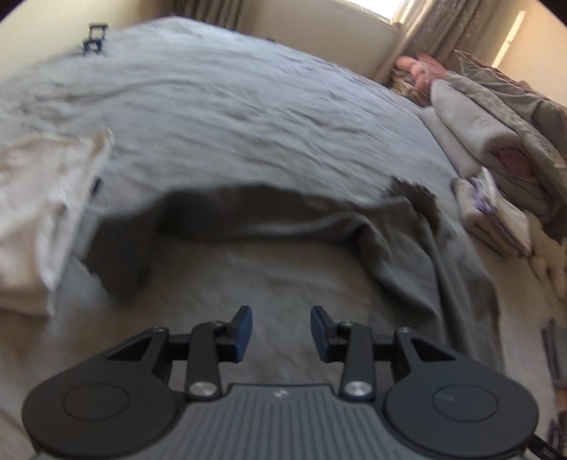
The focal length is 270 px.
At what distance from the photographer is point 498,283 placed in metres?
0.410

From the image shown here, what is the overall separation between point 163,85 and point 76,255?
443 mm

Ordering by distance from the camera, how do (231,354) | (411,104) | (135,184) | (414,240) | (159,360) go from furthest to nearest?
(411,104)
(414,240)
(135,184)
(231,354)
(159,360)

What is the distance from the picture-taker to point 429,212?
403mm

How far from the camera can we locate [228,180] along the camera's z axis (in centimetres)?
32.1

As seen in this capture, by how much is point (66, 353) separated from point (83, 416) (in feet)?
0.534

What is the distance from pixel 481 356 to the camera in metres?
0.265

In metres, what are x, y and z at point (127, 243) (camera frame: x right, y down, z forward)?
(-0.118, -0.004, 0.180)

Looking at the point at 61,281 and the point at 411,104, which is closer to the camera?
the point at 61,281

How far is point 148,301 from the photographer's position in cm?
20.0

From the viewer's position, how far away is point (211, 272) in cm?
23.7

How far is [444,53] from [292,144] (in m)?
2.423

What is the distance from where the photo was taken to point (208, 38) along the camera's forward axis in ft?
2.919

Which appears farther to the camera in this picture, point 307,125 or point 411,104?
point 411,104

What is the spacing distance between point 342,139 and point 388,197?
0.178m

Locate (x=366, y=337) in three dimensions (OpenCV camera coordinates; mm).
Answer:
(33, 34, 95)

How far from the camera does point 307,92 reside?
65.9cm
